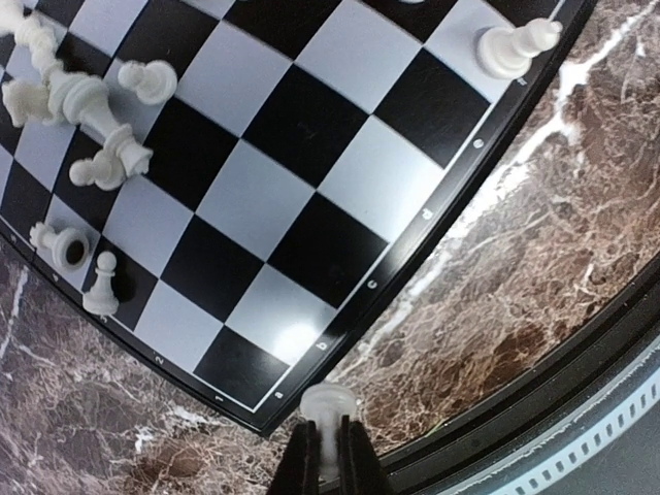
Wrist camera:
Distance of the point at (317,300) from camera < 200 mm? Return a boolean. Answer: true
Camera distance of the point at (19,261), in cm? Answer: 15 cm
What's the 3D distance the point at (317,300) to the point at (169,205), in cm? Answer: 6 cm
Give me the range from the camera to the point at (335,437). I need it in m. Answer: 0.09 m
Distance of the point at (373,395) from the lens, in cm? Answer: 16 cm
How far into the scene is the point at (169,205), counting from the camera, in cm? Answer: 12 cm
